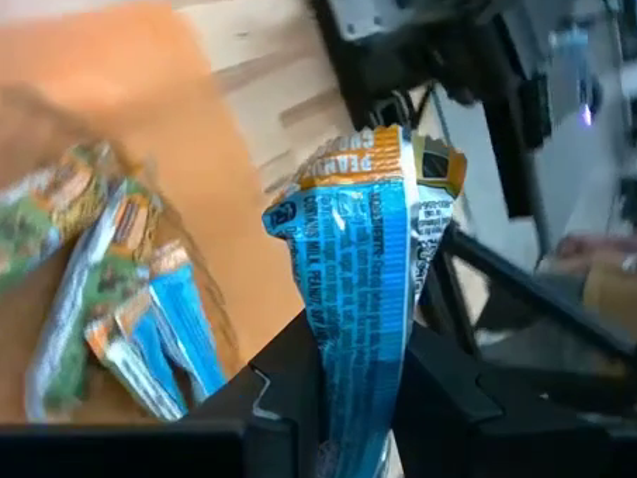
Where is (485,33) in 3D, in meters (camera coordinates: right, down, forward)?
(0.121, -0.149, 0.333)

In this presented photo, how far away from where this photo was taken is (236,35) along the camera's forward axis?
0.33m

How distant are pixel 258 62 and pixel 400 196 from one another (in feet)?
1.00

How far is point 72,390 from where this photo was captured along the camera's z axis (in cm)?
19.2

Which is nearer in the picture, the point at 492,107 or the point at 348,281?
the point at 348,281

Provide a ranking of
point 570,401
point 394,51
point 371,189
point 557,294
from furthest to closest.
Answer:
point 570,401, point 557,294, point 394,51, point 371,189

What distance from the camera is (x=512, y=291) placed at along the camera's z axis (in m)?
0.43

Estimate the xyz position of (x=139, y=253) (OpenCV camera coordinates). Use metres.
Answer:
(-0.089, 0.007, 0.225)

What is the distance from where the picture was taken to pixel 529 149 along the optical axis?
0.67 meters

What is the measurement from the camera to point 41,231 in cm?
19.1

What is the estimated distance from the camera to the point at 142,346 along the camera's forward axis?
216 millimetres

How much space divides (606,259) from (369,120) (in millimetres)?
1103

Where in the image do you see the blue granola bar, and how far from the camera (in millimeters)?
[352,284], 76 millimeters

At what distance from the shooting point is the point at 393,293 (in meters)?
0.08

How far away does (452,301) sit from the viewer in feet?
1.76

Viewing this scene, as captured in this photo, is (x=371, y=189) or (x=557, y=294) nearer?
(x=371, y=189)

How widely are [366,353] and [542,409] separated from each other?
29 millimetres

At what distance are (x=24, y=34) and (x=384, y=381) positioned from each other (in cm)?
24.5
